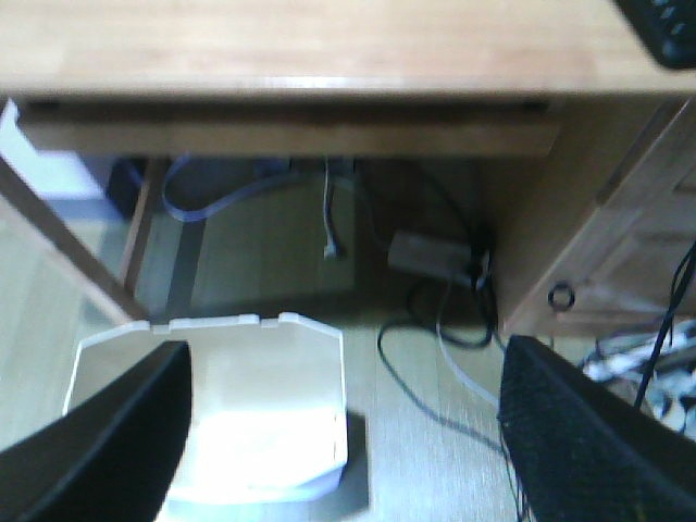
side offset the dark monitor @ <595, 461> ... right 3.6 cm
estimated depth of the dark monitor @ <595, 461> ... 8.1 cm
